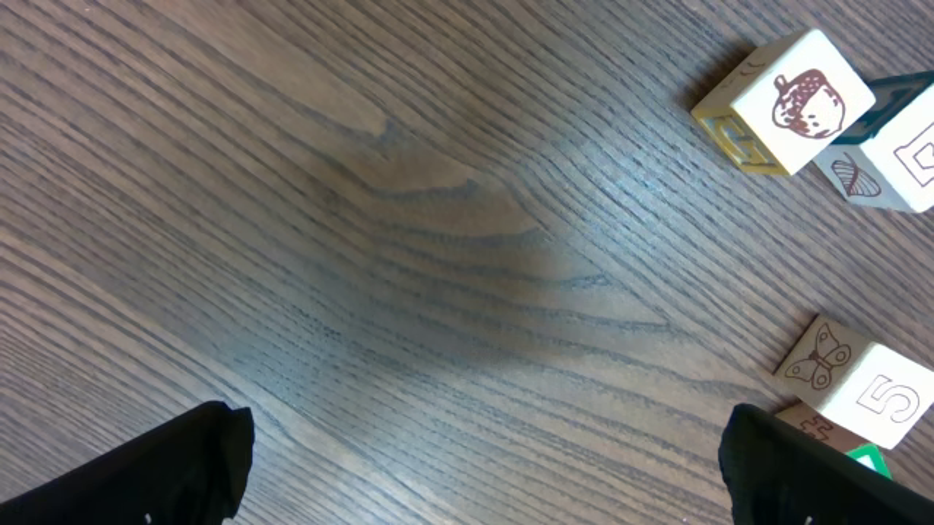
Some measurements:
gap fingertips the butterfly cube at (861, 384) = 148 mm
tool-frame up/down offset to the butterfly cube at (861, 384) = down 34 mm
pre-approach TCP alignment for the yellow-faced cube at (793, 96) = right 95 mm, up 56 mm
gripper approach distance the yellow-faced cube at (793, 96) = 75 mm
